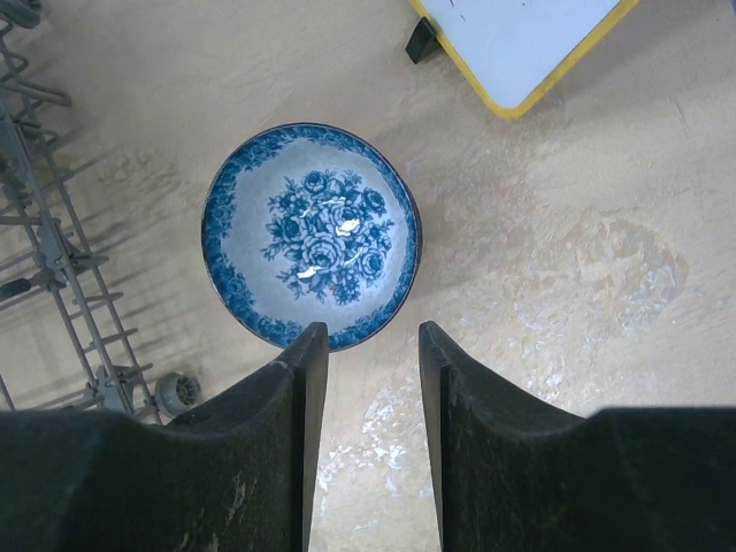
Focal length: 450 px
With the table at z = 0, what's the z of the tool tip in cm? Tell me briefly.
The tips are 18.2 cm up.

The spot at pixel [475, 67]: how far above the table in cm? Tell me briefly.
It's 3.0 cm up.

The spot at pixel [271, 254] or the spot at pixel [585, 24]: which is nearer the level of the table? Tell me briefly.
It's the spot at pixel [271, 254].

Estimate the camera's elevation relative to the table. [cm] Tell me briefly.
The camera is at 32.6 cm.

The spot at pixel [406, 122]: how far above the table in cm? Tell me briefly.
It's 0.0 cm up.

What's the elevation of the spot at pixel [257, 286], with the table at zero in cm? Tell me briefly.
Its height is 8.2 cm.

